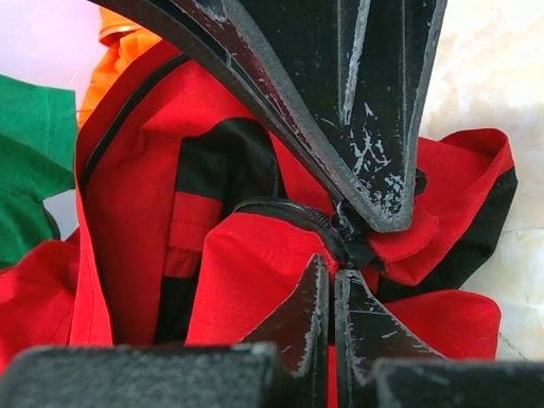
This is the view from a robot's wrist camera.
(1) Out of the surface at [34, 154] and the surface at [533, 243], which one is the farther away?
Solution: the surface at [34, 154]
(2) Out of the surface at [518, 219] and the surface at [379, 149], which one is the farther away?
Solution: the surface at [518, 219]
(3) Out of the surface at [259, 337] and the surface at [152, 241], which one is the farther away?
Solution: the surface at [152, 241]
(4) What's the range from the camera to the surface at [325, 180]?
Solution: 131mm
